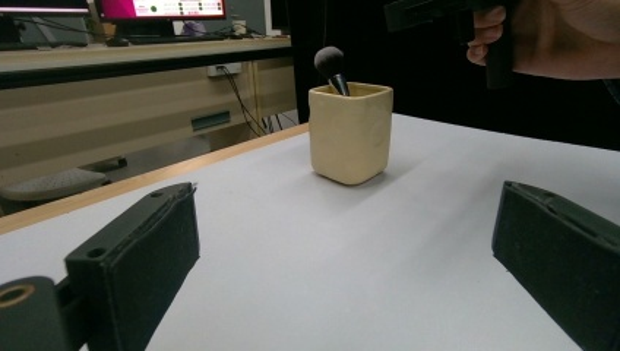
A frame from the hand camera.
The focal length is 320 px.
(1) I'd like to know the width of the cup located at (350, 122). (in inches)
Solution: 3.9 in
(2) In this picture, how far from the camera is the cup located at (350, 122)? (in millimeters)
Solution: 350 mm
